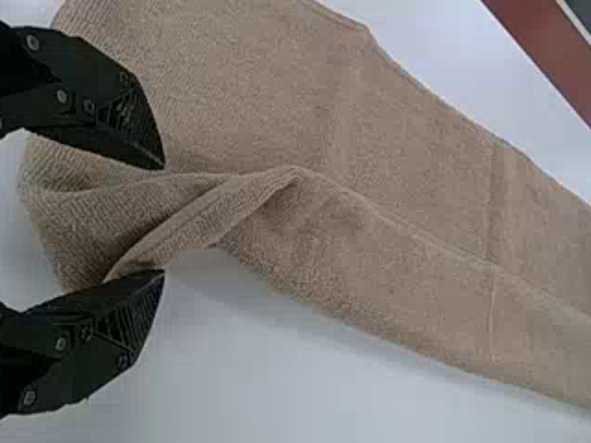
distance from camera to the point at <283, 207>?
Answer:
9.8 in
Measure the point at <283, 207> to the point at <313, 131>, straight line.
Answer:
2.9 in
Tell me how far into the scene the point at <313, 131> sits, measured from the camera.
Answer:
11.4 in
